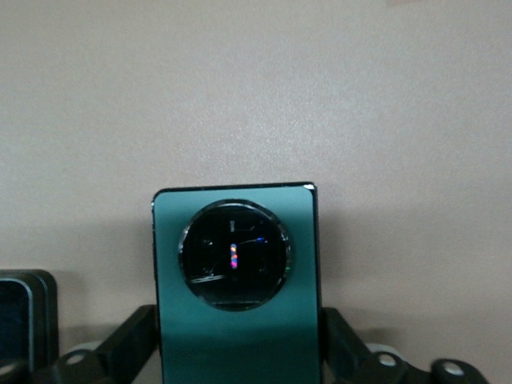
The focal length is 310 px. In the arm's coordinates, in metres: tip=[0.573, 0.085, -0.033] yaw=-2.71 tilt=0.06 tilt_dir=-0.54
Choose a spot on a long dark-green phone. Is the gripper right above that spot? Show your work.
Long dark-green phone: pixel (238, 337)
Spot straight below the gripper: (239, 312)
Offset right in the picture ≈ 0.003 m
Offset up in the picture ≈ 0.006 m, after correcting for the viewing angle (in raw pixels, the point is below the landing spot)
Picture right, in the arm's axes = (cos(yaw), sin(yaw)) = (cos(-2.71), sin(-2.71)) = (-0.908, -0.418)
Picture up, in the arm's axes = (-sin(yaw), cos(yaw)) = (0.418, -0.908)
Move = offset right · picture right + offset up · picture up = 0.003 · (-0.908, -0.418) + 0.006 · (0.418, -0.908) = (0.000, -0.007) m
New position = tip + move = (0.573, 0.085) + (0.000, -0.007) = (0.573, 0.078) m
Length of the move = √(0.000² + (-0.007)²) = 0.007 m
Lined up (within 0.02 m)? 0.007 < 0.02, so yes
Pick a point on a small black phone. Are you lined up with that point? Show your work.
Small black phone: pixel (24, 316)
Spot straight below the gripper: (239, 312)
Offset right in the picture ≈ -0.087 m
Offset up in the picture ≈ 0.015 m
Picture right, in the arm's axes = (cos(yaw), sin(yaw)) = (cos(-2.71), sin(-2.71)) = (-0.908, -0.418)
Picture up, in the arm's axes = (-sin(yaw), cos(yaw)) = (0.418, -0.908)
Move = offset right · picture right + offset up · picture up = -0.087 · (-0.908, -0.418) + 0.015 · (0.418, -0.908) = (0.085, 0.023) m
New position = tip + move = (0.573, 0.085) + (0.085, 0.023) = (0.658, 0.108) m
Length of the move = √(0.085² + 0.023²) = 0.088 m
Lined up (within 0.02 m)? 0.088 ≥ 0.02, so no
